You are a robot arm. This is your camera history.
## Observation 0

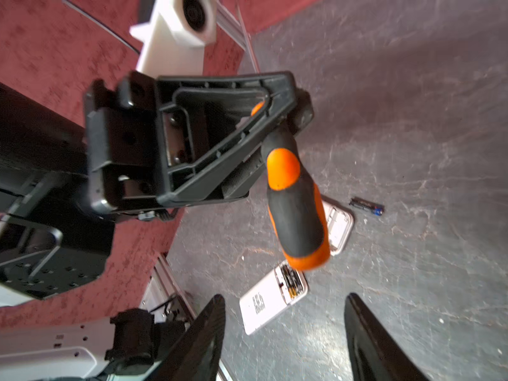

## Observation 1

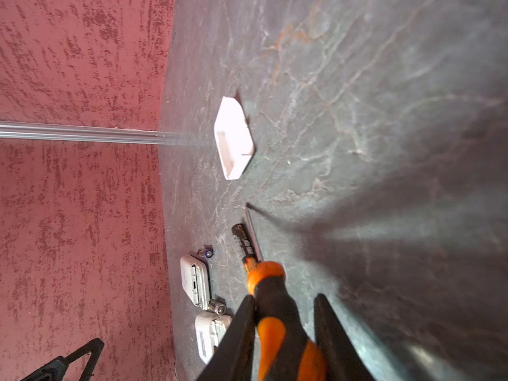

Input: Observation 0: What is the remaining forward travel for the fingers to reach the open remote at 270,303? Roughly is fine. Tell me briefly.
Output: Something like 15 centimetres.
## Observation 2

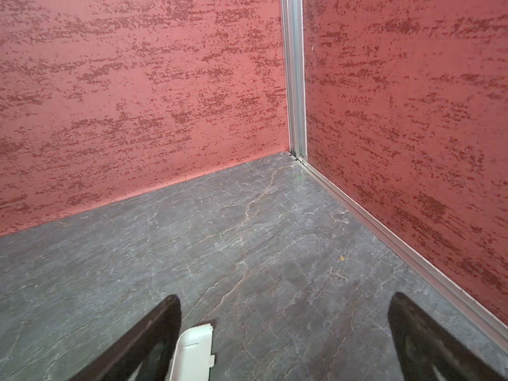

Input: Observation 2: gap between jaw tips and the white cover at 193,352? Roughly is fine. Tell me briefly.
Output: 16 centimetres from the fingertips.
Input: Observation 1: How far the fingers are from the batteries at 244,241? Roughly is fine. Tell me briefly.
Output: 8 centimetres.
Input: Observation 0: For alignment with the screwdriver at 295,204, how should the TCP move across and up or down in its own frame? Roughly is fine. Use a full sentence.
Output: The move is 1 centimetre to the right and 4 centimetres up.
